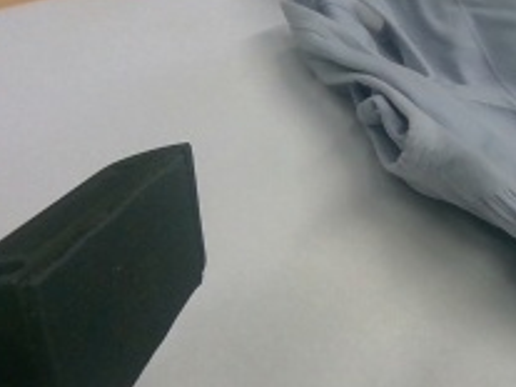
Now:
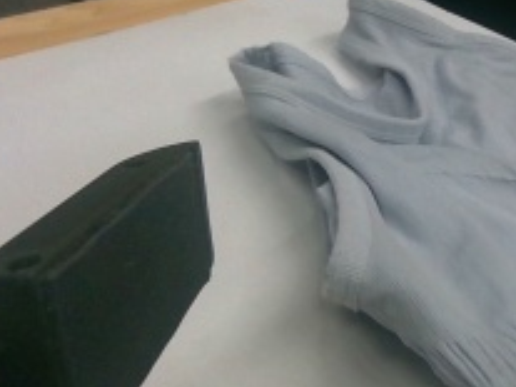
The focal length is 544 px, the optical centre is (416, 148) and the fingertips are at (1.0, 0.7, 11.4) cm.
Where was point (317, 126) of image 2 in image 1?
[359, 58]
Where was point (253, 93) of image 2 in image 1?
[301, 28]
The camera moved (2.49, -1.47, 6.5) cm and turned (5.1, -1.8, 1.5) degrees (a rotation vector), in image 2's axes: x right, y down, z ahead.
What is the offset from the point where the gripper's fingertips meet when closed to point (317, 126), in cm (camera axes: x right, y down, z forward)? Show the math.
Same point in image 1: (359, 58)
Lens distortion: small
Corrected for the turn = (359, 58) rotated by (-5.1, 1.8, -1.5) degrees = (375, 109)
Shift in x = 375 - 317 = 58 px
Pixels from centre = 375 - 416 = -41 px
Depth = (focal length * move right - pixels from centre * move ahead) / shift = (544 * 2.49 - (-41) * 6.5) / 58 = (1354.56 - (-266.5)) / 58 = 1621.06 / 58 = 27.9 cm
Right of the camera = (x - centre x) * depth / focal length = (317 - 416) * 27.9 / 544 = -5.1 cm
Down from the camera = (y - centre y) * depth / focal length = (126 - 148) * 27.9 / 544 = -1.1 cm
From the fingertips = (right, down, depth) - fingertips = (-5.1, -1.1, 27.9) - (1.0, 0.7, 11.4) = (-6.1, -1.8, 16.5) cm
Between the fingers? no
